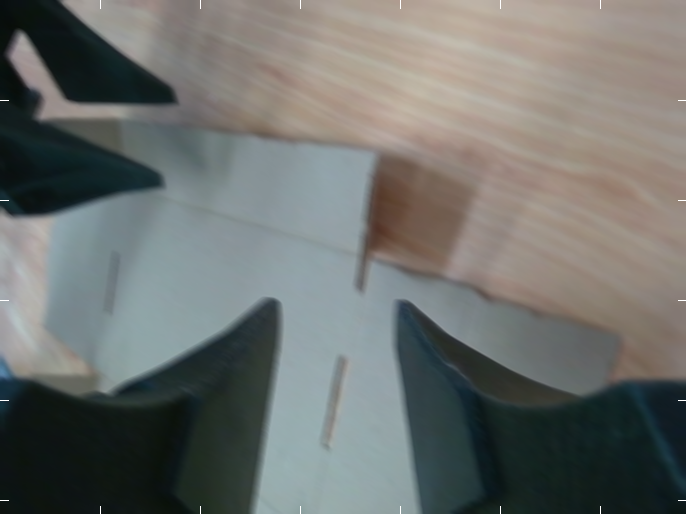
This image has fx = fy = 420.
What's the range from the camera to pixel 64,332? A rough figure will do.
43 centimetres
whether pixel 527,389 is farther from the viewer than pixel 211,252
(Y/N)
N
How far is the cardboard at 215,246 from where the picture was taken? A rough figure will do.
31 centimetres
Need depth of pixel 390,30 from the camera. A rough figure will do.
23 centimetres
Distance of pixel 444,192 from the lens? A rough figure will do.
22 centimetres
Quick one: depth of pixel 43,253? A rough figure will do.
46 centimetres
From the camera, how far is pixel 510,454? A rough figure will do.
5 centimetres
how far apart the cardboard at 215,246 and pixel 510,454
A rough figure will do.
28 centimetres
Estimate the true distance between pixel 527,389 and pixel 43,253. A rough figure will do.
54 centimetres
